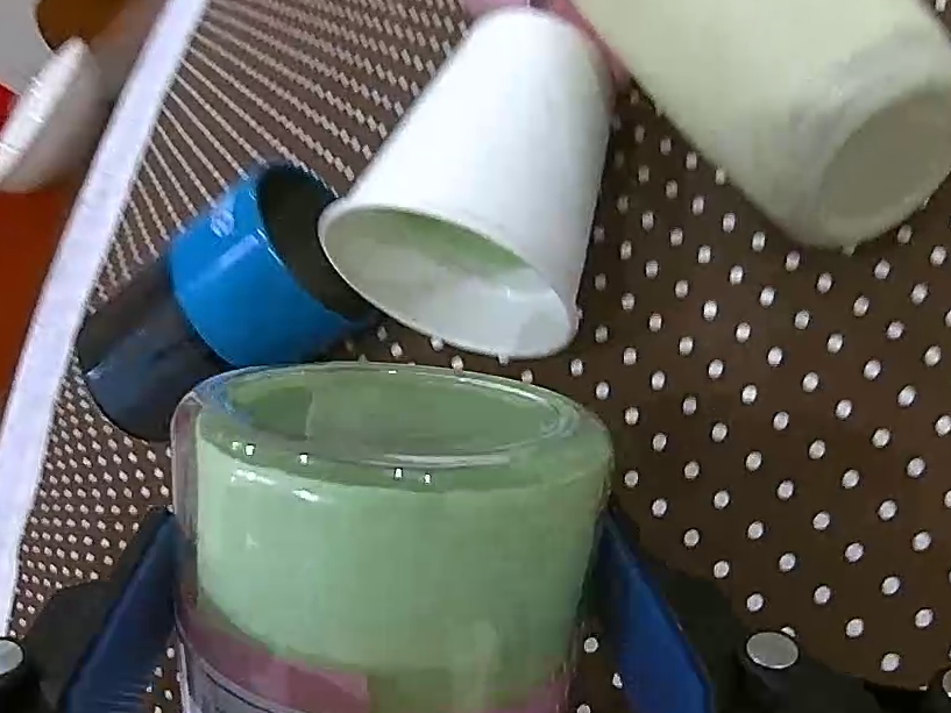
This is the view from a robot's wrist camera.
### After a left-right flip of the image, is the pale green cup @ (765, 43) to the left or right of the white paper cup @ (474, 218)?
Left

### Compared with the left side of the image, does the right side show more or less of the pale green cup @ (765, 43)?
More

